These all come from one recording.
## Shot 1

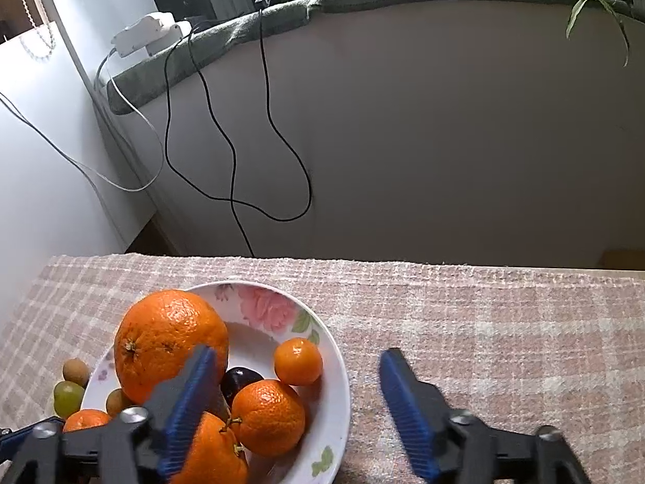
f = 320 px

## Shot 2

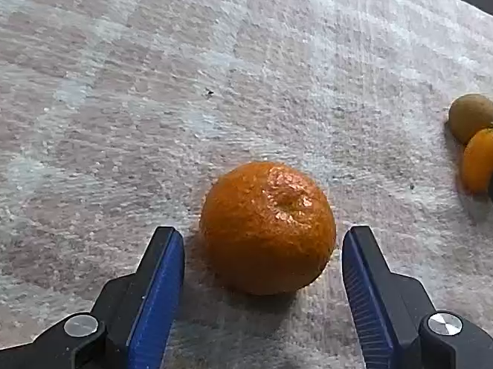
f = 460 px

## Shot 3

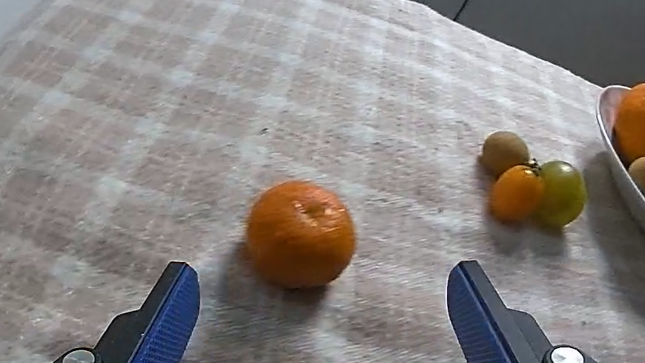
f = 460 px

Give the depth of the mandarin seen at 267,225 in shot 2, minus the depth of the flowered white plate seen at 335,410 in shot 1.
-2.2 cm

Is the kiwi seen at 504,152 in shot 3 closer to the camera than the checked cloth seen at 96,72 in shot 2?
no

